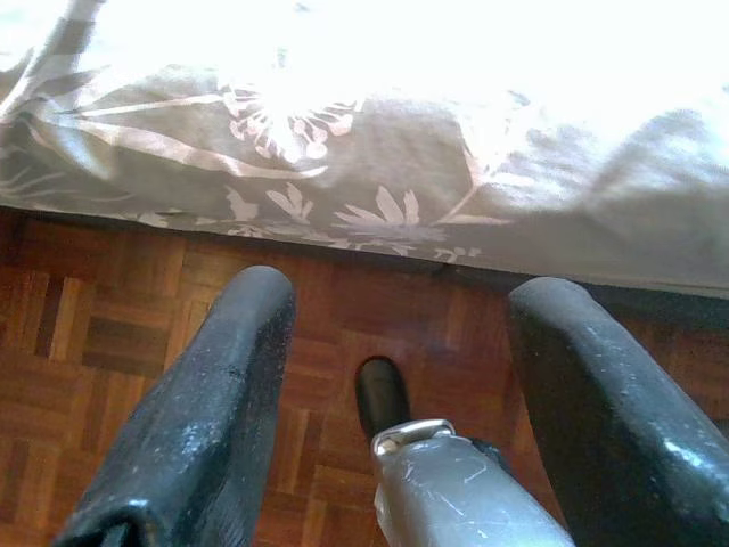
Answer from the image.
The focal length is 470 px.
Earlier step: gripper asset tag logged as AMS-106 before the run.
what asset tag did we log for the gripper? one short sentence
The gripper's asset tag was logged as AMS-106.

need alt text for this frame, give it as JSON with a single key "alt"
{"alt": "Wrist view of two dark gripper fingers over a parquet floor, facing floral-patterned fabric"}

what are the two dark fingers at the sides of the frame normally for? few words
Gripping and holding objects.

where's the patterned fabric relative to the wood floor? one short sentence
The patterned fabric is above the wood floor, along its far edge.

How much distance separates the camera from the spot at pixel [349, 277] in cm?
It's 69.1 centimetres away.

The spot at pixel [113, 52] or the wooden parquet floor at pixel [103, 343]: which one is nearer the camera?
It looks like the spot at pixel [113, 52] is nearer.

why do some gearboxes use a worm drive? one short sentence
A worm drive gives a large speed reduction in a compact space and often resists being driven backwards.

